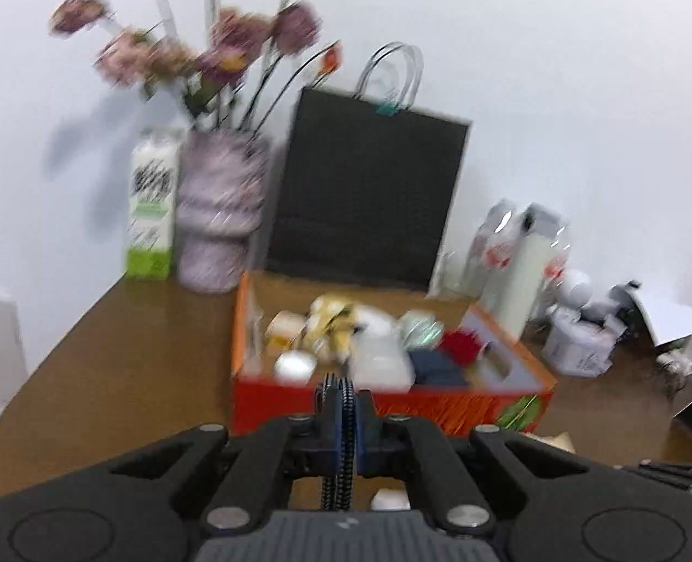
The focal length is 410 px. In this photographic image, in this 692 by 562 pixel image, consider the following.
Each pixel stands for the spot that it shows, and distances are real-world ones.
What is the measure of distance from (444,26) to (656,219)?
62.6 cm

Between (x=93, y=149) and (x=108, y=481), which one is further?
(x=93, y=149)

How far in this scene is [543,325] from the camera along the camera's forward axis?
728 millimetres

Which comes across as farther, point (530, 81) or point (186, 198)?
point (530, 81)

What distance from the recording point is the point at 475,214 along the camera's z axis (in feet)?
2.29

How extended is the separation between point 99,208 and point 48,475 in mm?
539

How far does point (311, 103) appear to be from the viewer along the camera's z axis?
52.5 cm

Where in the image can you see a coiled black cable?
(338, 484)

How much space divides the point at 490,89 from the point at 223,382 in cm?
61.5

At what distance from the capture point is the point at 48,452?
0.24 m

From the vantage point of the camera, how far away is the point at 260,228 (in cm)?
66.5

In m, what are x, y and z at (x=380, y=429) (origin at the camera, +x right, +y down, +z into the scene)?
(0.009, 0.040, 0.104)

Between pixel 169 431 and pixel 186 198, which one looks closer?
pixel 169 431

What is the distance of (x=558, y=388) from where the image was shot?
1.703ft

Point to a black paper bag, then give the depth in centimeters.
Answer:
(369, 193), 56.7 centimeters

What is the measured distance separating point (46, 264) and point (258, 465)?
2.679 ft

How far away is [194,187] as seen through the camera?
1.736 feet

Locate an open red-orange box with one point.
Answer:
(391,413)

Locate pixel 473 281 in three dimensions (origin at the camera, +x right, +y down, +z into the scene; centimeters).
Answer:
(22.2, -0.1, 69.3)

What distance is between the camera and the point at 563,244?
0.70 meters

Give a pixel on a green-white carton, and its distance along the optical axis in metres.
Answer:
(151,204), 0.547 metres
